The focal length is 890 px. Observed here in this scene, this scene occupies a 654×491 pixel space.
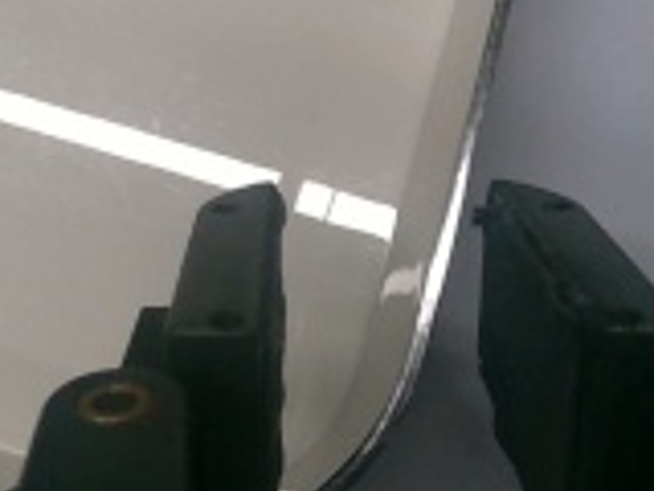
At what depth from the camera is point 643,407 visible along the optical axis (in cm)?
7.3

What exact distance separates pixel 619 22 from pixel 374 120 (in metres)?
0.043

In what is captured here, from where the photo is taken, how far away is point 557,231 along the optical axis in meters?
0.089

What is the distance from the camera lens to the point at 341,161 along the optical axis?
134 millimetres

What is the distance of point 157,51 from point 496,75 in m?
0.054

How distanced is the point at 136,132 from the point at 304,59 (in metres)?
0.029

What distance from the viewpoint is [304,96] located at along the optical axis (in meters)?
0.139

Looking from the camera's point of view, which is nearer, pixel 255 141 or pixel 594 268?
pixel 594 268

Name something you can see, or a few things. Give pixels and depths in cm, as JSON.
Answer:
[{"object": "white square dish", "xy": [30, 96], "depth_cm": 14.0}]

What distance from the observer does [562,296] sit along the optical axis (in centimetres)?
7.7

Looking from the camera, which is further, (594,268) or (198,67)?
(198,67)

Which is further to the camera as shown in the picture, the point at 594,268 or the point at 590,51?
the point at 590,51

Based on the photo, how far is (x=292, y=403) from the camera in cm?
12.0

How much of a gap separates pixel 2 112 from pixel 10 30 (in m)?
0.016

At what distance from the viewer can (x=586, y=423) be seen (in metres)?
0.073

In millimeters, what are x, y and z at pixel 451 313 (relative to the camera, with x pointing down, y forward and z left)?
(9, 126, -17)

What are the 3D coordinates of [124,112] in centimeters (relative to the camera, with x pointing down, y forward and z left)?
(-2.1, 13.9, 3.2)

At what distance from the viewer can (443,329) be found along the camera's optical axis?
0.125 m
